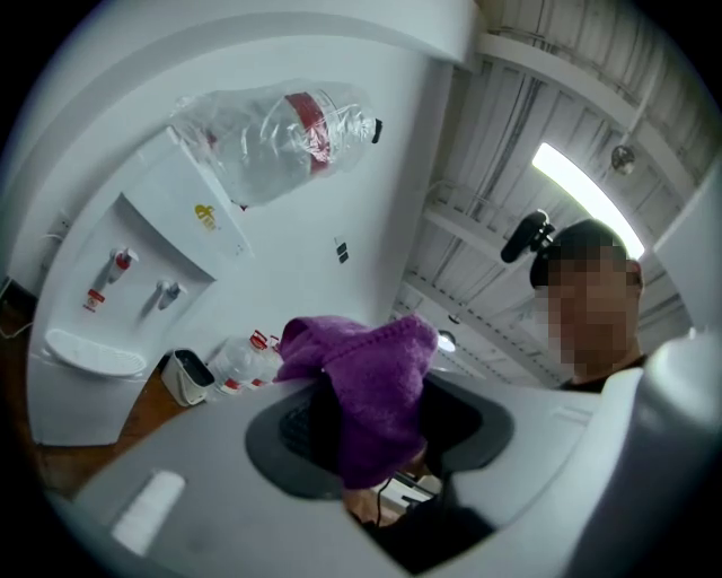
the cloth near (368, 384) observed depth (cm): 8
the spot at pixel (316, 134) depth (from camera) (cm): 29
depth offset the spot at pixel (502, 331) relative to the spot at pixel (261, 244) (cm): 207
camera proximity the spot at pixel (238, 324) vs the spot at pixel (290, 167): spot at pixel (290, 167)
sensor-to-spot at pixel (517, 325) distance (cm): 247
